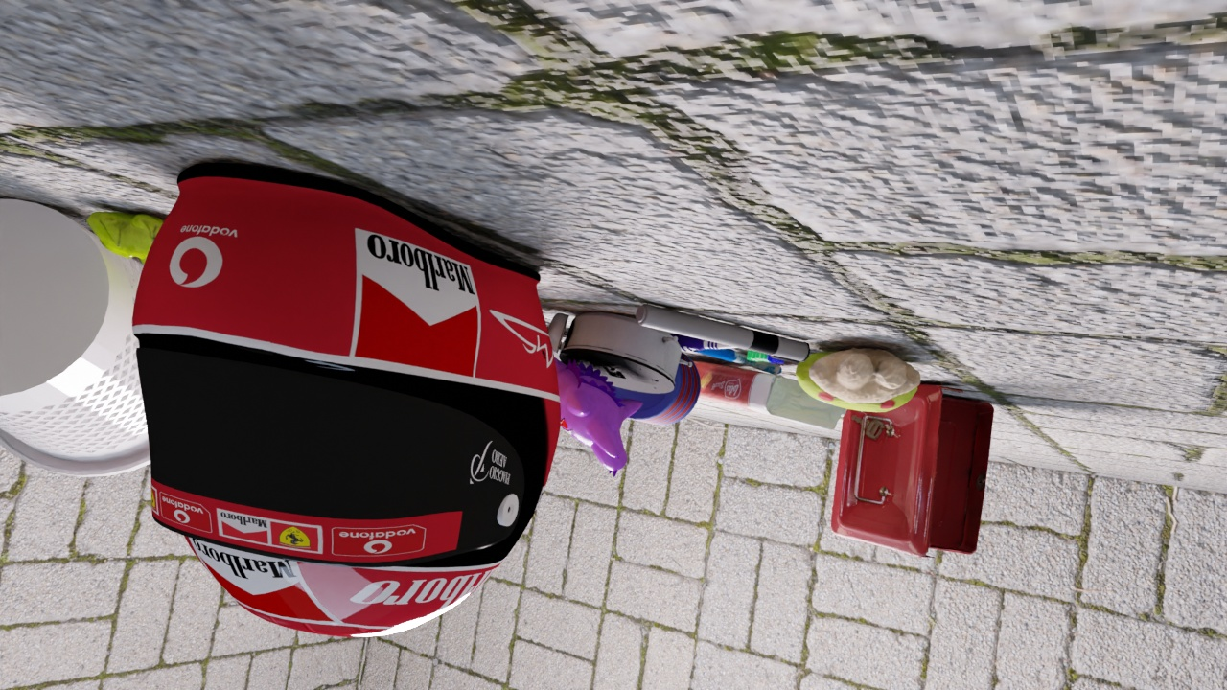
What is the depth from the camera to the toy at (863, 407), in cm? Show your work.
Edge pixels: (796, 365), (903, 405)
Physical size across the line of sight ≈ 8.4 cm
Size in the image = √((903 - 796)² + (405 - 365)²) = 114 px
Focal length ≈ 880 px
Depth = focal length × physical size / size in the image = 880 × 8.4 / 114 = 64.8 cm
